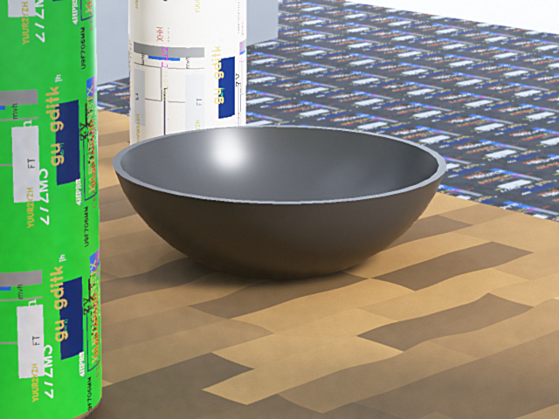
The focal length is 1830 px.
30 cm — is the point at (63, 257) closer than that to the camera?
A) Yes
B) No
B) No
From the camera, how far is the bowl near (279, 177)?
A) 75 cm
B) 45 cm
A) 75 cm
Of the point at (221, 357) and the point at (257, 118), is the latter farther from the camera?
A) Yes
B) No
A) Yes
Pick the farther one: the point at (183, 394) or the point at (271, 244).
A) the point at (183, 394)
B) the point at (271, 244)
B) the point at (271, 244)
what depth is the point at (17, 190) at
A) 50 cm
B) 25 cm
A) 50 cm
